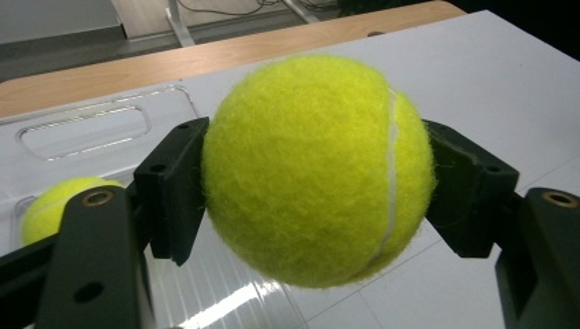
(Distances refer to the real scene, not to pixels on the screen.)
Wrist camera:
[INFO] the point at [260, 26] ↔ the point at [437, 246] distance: 74 inches
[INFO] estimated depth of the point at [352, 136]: 2 inches
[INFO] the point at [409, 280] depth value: 9 inches
